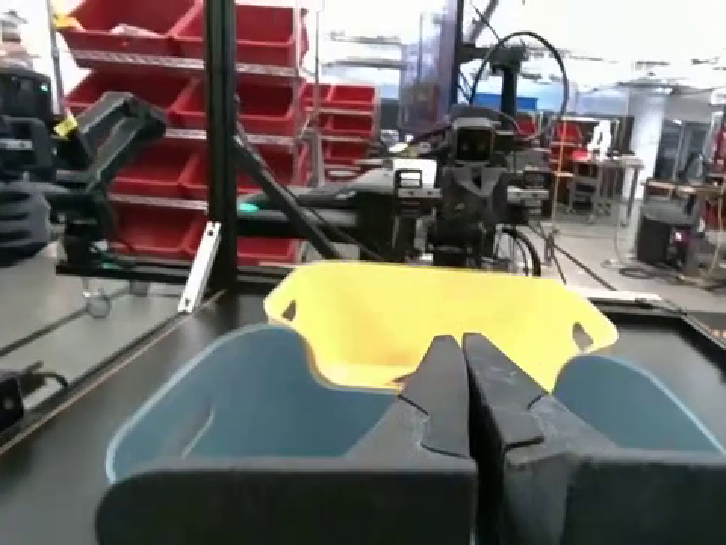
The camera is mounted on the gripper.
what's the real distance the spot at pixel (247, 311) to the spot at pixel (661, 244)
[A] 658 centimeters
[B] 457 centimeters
B

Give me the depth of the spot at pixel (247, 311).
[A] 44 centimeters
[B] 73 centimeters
B

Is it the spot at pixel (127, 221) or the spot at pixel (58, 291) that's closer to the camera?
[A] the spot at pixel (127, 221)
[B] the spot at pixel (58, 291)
A

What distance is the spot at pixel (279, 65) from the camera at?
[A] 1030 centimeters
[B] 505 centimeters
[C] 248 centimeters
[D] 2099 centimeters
C

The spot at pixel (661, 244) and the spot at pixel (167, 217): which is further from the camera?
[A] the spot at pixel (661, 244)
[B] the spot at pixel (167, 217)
A

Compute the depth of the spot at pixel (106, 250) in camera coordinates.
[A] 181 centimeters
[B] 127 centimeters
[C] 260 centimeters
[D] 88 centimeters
D

